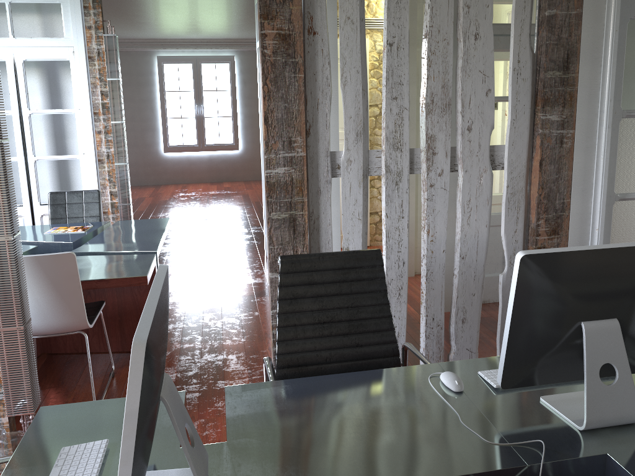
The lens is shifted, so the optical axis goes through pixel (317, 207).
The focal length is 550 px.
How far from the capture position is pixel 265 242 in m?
5.93

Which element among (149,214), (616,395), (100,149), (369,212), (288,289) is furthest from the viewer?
(149,214)

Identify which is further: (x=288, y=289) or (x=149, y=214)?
(x=149, y=214)

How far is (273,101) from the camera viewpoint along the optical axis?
230cm

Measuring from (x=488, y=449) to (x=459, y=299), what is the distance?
132 centimetres

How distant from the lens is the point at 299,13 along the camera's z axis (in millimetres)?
2258

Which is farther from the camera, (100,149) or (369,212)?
(369,212)

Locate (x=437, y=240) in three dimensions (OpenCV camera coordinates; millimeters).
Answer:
(567, 155, 2596)

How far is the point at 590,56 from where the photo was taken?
8.29ft

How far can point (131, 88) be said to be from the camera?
11358mm

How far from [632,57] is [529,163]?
0.71m

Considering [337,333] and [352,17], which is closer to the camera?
[337,333]

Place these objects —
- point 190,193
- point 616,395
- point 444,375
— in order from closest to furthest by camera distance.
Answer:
1. point 616,395
2. point 444,375
3. point 190,193

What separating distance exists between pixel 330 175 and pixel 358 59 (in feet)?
1.69

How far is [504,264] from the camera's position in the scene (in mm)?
4409

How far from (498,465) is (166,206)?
27.4ft

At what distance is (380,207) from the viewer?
6.23 m

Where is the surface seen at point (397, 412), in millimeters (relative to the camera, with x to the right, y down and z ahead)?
(227, 584, 1562)

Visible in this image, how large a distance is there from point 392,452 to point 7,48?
201 inches

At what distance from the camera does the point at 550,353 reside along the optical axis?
149cm

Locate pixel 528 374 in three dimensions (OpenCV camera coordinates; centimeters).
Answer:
(58, 46, 152)

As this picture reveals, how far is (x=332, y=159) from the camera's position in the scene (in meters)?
2.45

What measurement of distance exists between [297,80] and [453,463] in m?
1.56
